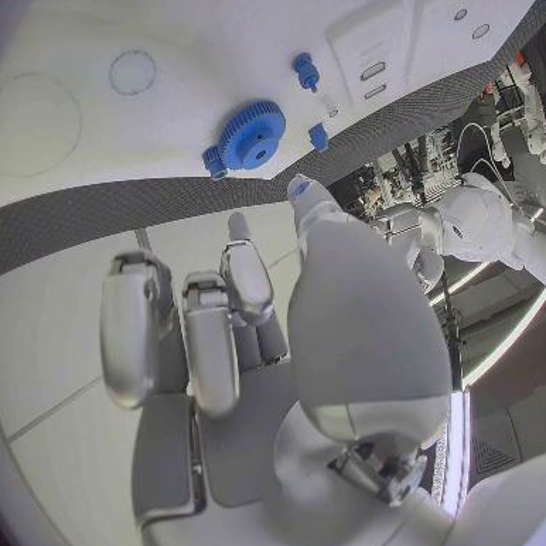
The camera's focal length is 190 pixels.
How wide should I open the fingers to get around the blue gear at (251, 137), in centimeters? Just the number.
5.8
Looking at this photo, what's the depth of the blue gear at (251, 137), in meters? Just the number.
0.140
